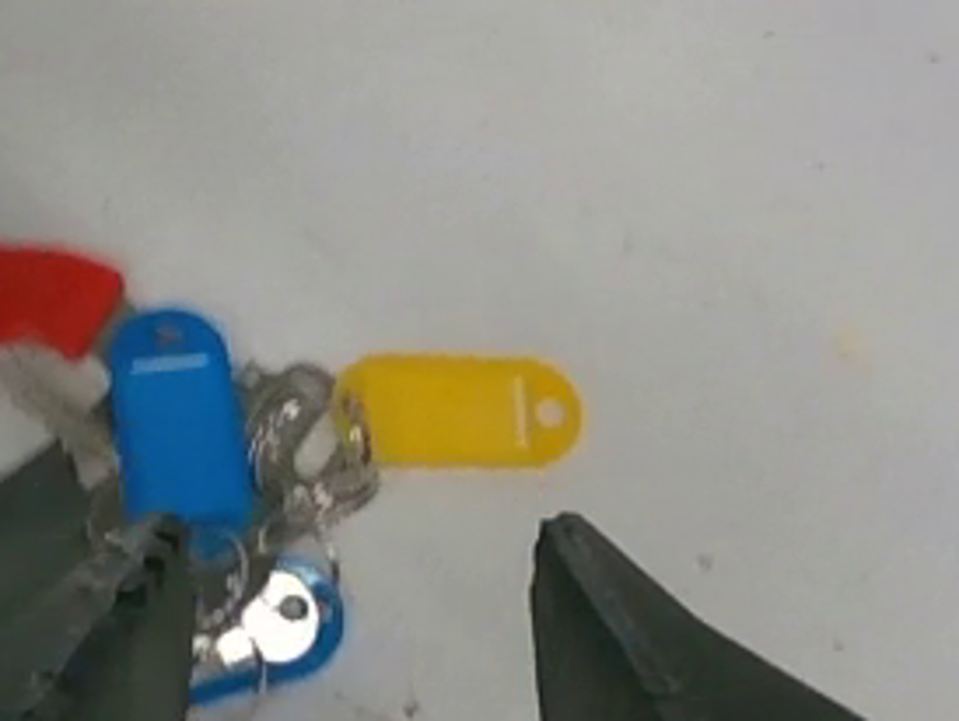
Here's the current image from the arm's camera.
Input: Give an estimate of the overall length of the yellow-capped key at pixel (435, 407).
Output: 1.7 in.
Input: How wide do my fingers need to spread to hold the yellow-capped key at pixel (435, 407)?
Output: 0.8 in.
Input: How wide is the blue tag at pixel (180, 421) where the fingers would close on it?
Output: 0.9 in.
